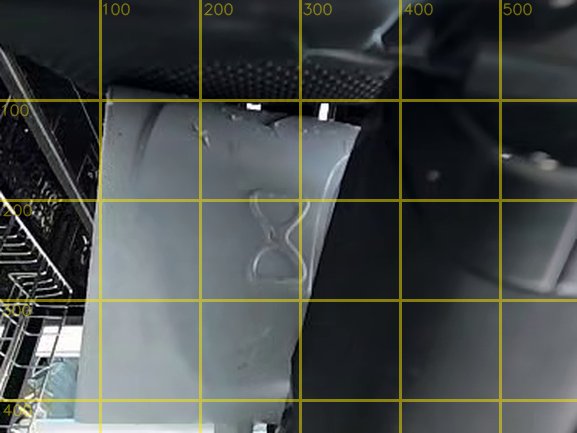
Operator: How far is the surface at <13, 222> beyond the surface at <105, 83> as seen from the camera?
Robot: Roughly 468 mm
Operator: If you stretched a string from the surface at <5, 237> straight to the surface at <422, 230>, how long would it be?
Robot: Roughly 644 mm
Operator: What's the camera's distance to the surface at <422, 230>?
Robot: Roughly 50 mm
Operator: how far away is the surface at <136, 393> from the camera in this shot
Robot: Roughly 83 mm
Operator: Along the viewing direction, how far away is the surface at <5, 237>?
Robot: Roughly 570 mm
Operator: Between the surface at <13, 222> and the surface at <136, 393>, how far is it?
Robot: Roughly 563 mm
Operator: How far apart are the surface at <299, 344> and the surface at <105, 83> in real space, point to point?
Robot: Roughly 57 mm
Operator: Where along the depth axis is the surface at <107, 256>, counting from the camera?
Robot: Roughly 84 mm
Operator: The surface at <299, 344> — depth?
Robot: Roughly 70 mm
